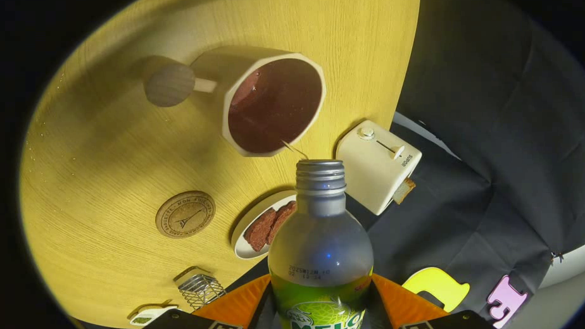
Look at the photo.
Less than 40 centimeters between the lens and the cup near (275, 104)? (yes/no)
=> Yes.
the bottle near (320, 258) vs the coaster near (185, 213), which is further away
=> The coaster.
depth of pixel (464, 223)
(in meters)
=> Approx. 0.561 meters.
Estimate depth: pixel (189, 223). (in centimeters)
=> Approx. 26.9 centimeters.
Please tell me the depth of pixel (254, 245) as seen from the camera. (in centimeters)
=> Approx. 39.4 centimeters.
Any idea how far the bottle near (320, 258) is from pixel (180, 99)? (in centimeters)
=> Approx. 10.6 centimeters.
